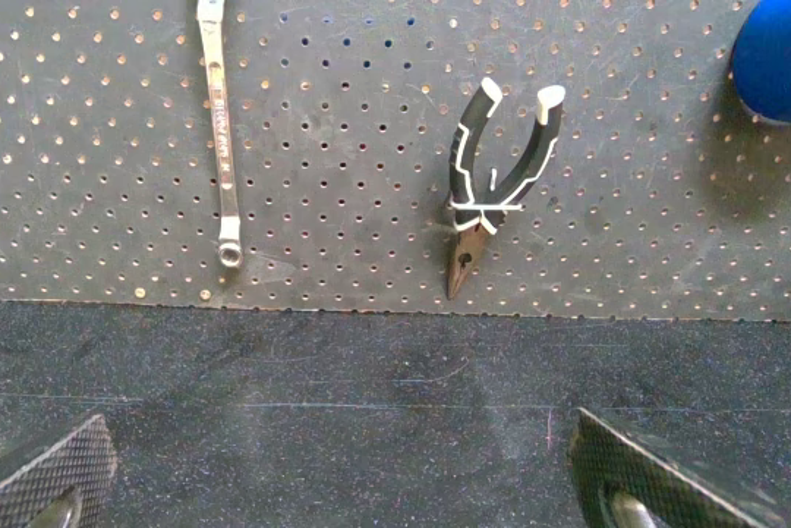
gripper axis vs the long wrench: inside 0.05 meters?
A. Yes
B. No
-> B
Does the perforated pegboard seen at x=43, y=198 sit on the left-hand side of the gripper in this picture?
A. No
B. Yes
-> B
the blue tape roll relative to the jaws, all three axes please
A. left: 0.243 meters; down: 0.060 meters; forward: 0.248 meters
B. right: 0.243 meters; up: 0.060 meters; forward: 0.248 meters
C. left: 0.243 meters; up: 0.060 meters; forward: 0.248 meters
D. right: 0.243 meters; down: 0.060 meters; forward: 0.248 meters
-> B
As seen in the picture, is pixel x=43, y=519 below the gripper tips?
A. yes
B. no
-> A
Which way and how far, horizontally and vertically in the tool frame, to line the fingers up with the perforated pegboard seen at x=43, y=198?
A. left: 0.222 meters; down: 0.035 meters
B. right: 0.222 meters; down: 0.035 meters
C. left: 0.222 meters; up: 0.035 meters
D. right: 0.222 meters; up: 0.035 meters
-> A
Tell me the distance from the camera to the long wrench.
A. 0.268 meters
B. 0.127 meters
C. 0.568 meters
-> A
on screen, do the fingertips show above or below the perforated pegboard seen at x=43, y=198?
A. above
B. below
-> B
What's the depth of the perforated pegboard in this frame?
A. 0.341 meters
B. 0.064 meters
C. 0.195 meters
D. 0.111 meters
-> A
